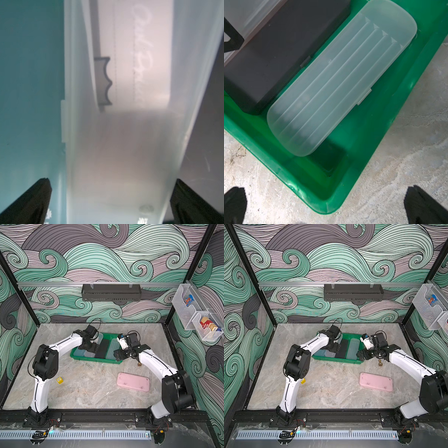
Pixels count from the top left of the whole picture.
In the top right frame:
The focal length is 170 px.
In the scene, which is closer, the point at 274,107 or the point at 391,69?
the point at 274,107

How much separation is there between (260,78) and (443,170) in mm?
245

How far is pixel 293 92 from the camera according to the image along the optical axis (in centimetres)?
21.3

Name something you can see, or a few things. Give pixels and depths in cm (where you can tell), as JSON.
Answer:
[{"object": "black case", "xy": [285, 50], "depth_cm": 21.2}, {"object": "green storage box", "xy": [436, 4], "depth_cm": 18.9}, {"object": "ribbed clear case", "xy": [340, 76]}]

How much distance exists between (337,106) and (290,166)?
0.085 meters

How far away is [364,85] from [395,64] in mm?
54

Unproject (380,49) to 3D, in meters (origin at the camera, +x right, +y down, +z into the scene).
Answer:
(0.056, -0.075, 0.217)

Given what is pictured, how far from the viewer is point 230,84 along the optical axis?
0.204 m

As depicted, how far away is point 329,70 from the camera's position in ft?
0.717

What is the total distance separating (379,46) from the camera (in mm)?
218

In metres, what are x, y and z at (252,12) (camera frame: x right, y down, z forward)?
(-0.113, -0.125, 0.208)

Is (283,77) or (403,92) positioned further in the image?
(283,77)

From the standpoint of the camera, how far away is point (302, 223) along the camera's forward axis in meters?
0.212

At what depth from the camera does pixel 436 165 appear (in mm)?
217

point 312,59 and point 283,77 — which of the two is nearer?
point 283,77

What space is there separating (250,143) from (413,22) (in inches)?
9.09

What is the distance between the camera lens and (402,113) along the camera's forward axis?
0.224 m

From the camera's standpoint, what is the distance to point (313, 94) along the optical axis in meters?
0.215
